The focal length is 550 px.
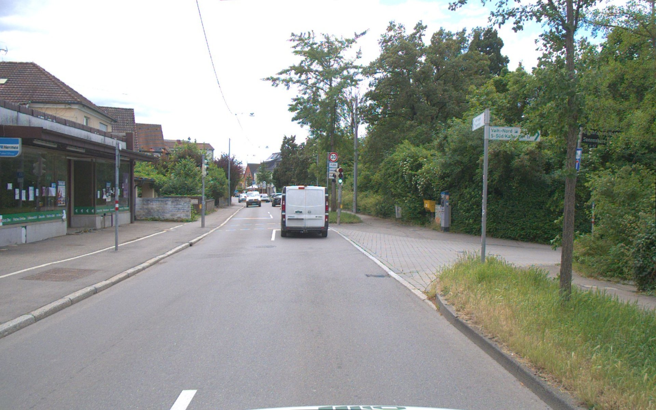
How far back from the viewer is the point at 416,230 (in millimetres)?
26890

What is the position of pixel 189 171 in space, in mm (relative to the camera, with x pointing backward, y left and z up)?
(-42535, 11061, 2218)

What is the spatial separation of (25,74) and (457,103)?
31.1 m

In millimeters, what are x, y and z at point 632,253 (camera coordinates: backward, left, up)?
(-10386, -5631, -928)

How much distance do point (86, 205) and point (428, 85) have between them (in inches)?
812

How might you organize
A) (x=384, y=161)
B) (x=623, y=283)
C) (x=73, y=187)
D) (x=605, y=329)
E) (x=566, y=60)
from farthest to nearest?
(x=384, y=161) → (x=73, y=187) → (x=623, y=283) → (x=566, y=60) → (x=605, y=329)

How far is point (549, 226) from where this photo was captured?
23805mm

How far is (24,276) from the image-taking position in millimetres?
10819

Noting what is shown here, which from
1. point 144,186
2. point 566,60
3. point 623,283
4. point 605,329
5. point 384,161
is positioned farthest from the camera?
point 144,186

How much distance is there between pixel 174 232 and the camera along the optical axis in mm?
23923

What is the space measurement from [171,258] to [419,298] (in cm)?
871

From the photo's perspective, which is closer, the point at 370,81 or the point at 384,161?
the point at 384,161

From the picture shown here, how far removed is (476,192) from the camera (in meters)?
25.2

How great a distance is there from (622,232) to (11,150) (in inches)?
641

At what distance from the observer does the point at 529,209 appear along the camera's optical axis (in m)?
24.0

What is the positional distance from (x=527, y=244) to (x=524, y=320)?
1727 cm

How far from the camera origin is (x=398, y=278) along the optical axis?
10953 mm

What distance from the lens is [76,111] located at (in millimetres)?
37787

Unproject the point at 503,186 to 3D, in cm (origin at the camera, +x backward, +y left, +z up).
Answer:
(-2440, -750, 63)

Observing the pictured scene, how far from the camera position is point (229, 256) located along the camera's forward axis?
15447 millimetres

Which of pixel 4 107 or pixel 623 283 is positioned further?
pixel 4 107

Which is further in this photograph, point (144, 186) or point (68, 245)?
point (144, 186)

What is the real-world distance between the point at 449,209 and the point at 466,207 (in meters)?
1.03
